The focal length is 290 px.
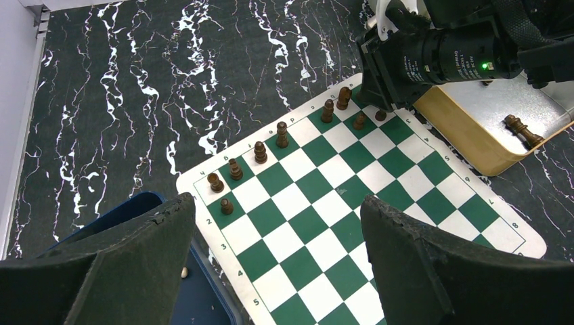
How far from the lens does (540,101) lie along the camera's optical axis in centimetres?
43.1

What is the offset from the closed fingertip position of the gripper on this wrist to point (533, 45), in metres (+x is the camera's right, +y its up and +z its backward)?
(0.182, 0.104, -0.057)

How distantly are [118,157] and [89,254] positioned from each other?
0.38 metres

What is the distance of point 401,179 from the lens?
38.2 centimetres

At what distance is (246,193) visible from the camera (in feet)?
1.24

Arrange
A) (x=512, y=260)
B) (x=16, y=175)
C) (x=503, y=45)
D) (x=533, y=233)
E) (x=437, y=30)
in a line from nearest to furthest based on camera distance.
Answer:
(x=512, y=260) → (x=503, y=45) → (x=437, y=30) → (x=533, y=233) → (x=16, y=175)

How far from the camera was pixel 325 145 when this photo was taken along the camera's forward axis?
15.97 inches

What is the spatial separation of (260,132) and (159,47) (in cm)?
24.7

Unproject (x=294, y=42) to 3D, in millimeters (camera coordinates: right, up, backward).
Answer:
(22, 208, -494)

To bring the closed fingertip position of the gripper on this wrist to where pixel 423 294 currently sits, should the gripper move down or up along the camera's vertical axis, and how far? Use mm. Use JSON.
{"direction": "down", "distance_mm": 20}

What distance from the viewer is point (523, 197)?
371mm

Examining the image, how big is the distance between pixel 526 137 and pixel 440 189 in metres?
0.15

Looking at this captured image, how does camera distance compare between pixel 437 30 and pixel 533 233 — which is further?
pixel 533 233

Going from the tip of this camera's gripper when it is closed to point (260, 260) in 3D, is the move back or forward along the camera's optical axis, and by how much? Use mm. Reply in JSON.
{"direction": "forward", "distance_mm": 192}

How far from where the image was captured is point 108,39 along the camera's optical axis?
0.50 m

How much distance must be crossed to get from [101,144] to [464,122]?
49.0cm

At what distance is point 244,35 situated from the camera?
1.650 ft

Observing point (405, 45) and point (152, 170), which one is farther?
point (152, 170)

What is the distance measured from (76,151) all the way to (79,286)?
42.4 cm

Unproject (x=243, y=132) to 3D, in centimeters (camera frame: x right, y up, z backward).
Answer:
(-5.5, 4.7, -41.8)

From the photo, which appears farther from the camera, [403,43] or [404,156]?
[404,156]

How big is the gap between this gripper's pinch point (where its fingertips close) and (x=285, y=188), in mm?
231

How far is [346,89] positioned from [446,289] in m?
0.36

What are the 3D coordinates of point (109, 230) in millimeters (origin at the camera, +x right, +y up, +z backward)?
(-57, -21, -95)

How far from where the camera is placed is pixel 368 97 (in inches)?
15.63

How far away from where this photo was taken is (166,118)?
430 millimetres

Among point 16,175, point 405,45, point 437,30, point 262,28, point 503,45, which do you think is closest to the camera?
point 503,45
